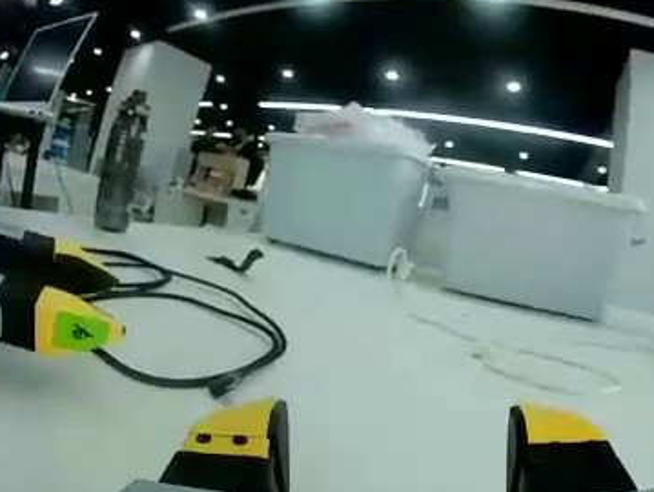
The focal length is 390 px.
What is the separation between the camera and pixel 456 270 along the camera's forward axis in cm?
71.8

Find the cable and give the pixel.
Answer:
(277, 339)

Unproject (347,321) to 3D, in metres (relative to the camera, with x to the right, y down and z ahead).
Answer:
(0.020, 0.080, 0.401)

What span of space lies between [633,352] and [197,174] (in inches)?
191.34

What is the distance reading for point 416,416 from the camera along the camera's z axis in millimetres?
209

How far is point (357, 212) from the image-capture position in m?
0.86

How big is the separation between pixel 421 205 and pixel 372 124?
0.783 feet

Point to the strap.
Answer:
(239, 261)

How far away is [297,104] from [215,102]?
162.8cm

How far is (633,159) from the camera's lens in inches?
79.95

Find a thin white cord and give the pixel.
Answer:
[516, 358]

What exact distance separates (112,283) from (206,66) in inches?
231.22

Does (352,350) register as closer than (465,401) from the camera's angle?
No

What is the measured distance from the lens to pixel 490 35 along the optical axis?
10.512ft

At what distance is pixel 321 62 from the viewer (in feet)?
16.09

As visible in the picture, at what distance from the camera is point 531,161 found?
15.235ft

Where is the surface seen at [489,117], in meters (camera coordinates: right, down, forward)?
(2.153, -1.750, 4.677)

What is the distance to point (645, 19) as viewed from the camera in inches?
64.70

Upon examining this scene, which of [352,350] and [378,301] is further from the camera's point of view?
[378,301]

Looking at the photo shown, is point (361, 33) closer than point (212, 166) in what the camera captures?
Yes
